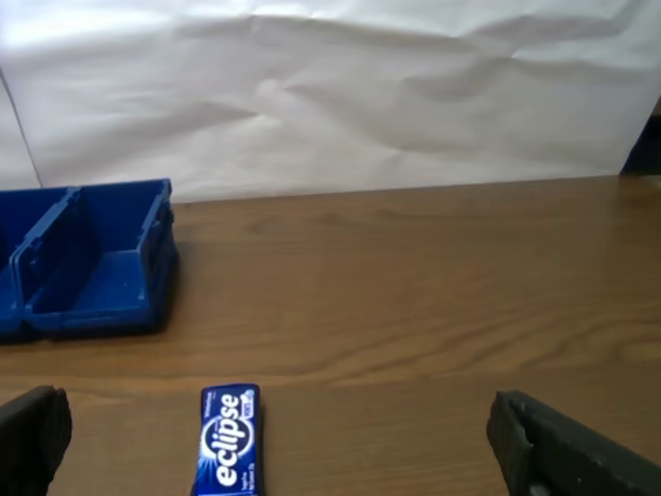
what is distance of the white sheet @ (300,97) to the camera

0.543m

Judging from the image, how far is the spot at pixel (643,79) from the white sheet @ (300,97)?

0.422m

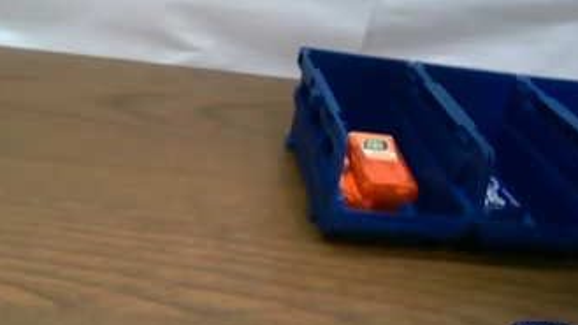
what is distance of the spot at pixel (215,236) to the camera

0.387m

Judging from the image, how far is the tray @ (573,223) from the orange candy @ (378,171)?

0.149m

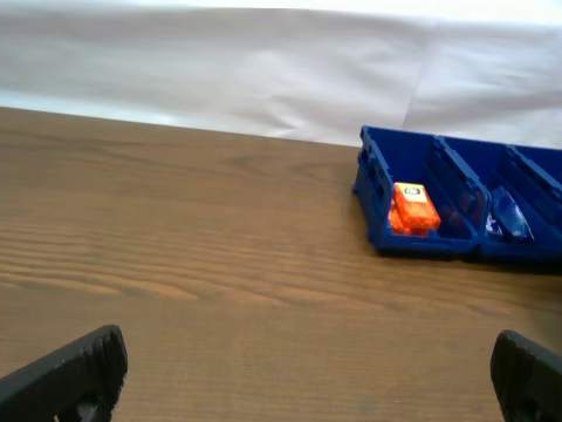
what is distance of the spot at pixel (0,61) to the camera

0.577m

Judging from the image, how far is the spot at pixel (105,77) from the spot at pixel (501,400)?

0.642m

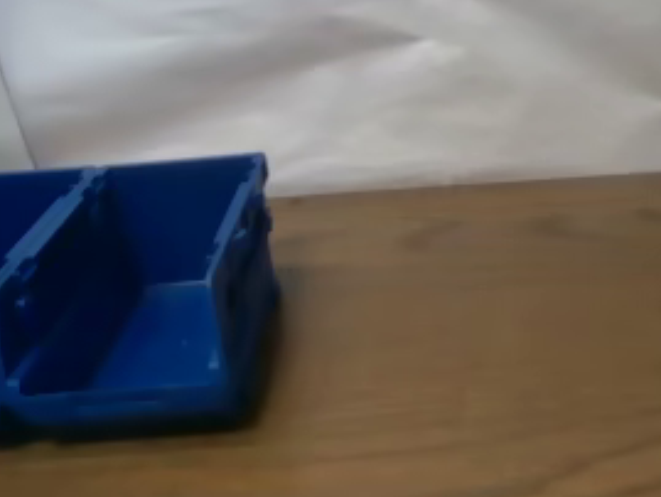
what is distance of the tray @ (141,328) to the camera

0.470m

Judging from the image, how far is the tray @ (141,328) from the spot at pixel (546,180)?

0.297m

